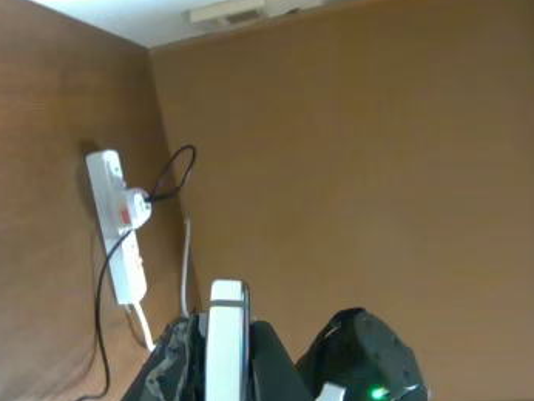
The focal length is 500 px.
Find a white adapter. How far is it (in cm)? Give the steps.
Position in the image: (122, 204)
Edge pixels: (111, 150), (143, 297)
Apparent size = √((143 − 111)² + (297 − 150)²) = 150 px
Actual size ≈ 20.4 cm
Distance = focal length × actual size ÷ apparent size = 500 × 20.4 ÷ 150 = 68.0 cm
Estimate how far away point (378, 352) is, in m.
0.32
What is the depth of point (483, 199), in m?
0.95
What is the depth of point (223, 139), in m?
1.03
